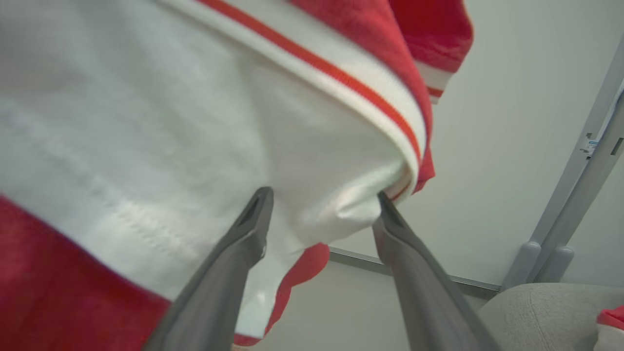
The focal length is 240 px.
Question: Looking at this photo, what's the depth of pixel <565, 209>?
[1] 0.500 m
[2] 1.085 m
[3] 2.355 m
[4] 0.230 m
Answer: 1

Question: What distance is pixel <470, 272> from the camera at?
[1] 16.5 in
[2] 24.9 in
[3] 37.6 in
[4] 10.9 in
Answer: 2

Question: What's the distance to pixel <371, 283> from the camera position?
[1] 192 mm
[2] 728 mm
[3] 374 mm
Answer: 2

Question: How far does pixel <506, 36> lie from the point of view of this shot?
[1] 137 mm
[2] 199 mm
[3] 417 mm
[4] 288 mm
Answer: 3

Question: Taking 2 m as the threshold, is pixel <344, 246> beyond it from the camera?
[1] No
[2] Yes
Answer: 1

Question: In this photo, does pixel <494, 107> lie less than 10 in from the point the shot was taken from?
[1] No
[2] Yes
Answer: 1

